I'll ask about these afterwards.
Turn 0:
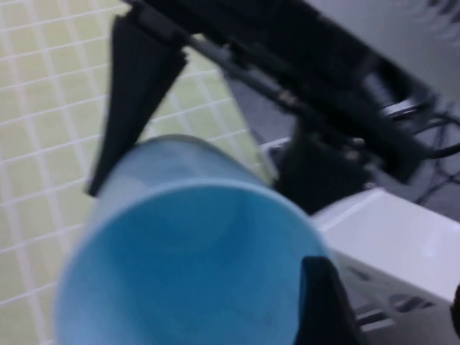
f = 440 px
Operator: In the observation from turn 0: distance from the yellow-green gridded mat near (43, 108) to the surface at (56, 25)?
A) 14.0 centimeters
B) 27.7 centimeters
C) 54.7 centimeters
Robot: A)
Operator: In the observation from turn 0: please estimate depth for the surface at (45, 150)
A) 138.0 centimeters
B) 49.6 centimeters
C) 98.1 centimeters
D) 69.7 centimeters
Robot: B)
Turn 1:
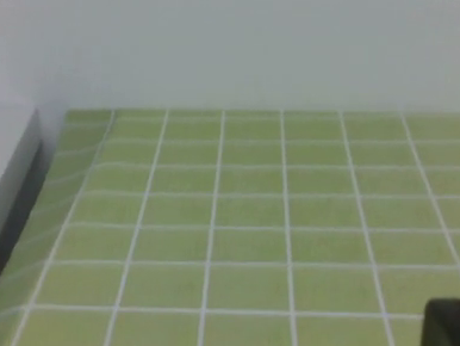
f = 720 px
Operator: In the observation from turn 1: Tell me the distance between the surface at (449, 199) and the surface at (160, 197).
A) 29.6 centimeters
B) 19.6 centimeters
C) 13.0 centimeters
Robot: B)
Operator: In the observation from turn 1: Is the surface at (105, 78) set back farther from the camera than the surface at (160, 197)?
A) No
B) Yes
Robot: B)
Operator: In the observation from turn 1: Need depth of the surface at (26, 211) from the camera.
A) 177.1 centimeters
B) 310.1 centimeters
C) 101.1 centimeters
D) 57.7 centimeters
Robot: D)
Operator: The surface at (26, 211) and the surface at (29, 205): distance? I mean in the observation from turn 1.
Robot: 1.0 centimeters
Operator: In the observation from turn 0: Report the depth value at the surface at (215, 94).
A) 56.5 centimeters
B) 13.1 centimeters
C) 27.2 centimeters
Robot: A)
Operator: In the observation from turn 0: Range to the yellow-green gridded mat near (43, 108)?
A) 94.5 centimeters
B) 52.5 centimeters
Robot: B)
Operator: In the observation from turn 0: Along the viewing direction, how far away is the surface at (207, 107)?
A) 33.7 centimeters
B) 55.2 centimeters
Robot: B)
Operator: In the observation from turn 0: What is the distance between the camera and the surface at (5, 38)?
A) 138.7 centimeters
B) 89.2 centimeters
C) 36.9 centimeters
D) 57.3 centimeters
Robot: D)
